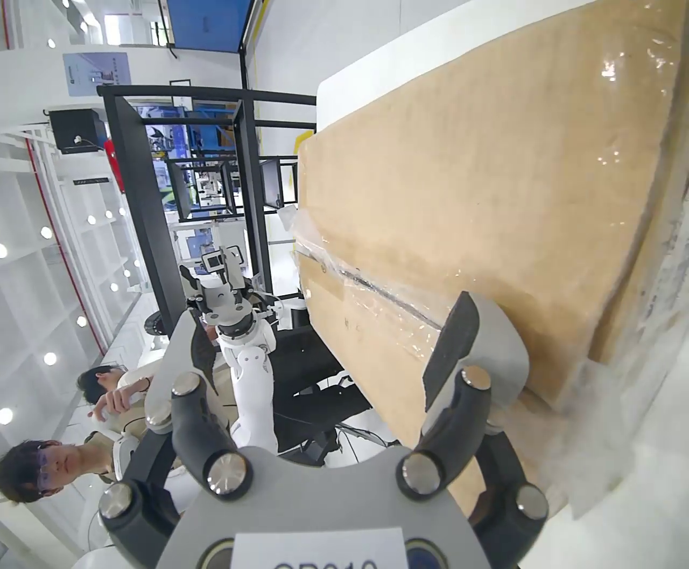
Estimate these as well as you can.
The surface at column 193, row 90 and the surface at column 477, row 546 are 92.8 centimetres apart.
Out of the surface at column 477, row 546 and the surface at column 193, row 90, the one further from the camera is the surface at column 193, row 90.
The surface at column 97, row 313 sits 470.2 centimetres from the camera.
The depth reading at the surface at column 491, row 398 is 7.8 centimetres.
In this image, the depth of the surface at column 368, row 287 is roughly 21.6 centimetres.
